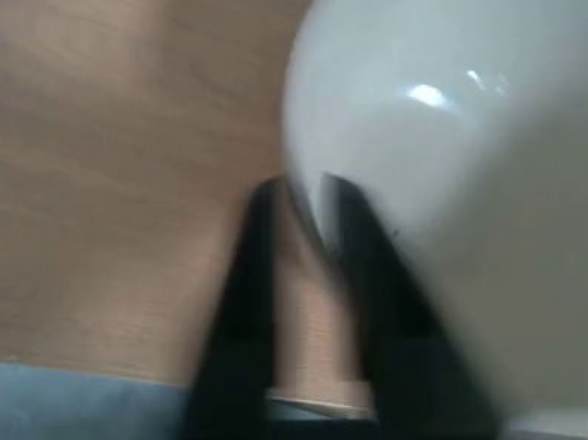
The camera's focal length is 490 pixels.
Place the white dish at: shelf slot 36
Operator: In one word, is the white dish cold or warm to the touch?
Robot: Unknown
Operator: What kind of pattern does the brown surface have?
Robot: A wood grain pattern
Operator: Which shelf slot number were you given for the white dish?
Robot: Slot 36
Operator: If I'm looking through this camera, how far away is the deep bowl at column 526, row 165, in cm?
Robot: 16.7 cm
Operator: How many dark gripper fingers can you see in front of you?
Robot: You can see two dark gripper fingers.
